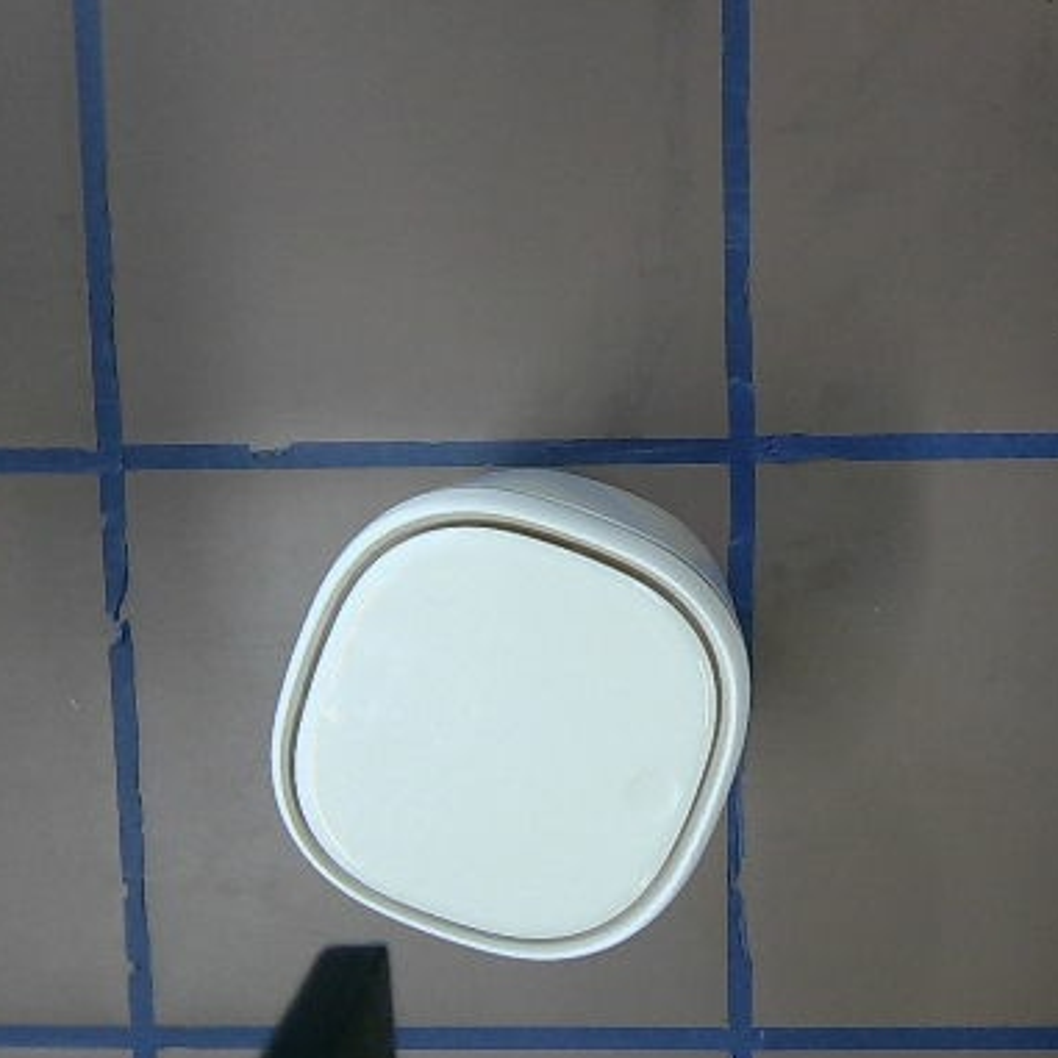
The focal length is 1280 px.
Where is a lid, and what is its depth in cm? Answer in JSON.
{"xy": [498, 748], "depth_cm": 36.6}
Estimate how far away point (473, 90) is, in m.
0.476
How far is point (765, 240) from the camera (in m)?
0.482
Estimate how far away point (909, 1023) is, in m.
0.519
